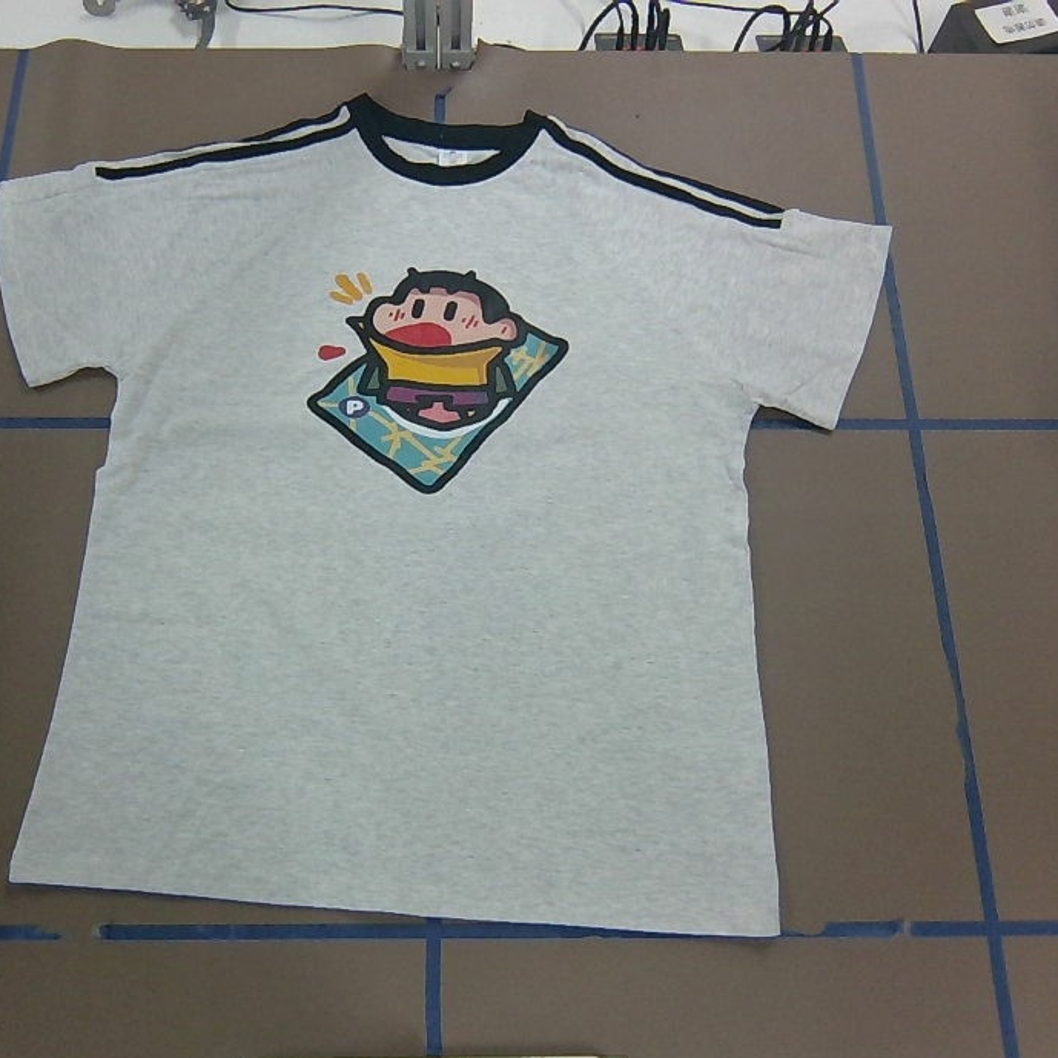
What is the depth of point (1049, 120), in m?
1.023
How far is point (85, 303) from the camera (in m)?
0.931
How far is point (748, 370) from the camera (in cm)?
91.5
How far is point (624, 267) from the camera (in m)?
0.952
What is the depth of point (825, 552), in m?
0.863
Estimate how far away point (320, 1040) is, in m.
0.733
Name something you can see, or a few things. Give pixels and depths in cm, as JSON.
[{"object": "aluminium frame post", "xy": [436, 33], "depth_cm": 98.7}]
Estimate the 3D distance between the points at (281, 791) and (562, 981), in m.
0.241
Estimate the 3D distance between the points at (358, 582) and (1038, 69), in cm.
82.5
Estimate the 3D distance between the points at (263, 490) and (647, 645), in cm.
33.2
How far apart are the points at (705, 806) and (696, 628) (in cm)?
13.6
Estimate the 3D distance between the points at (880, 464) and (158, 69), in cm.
76.1
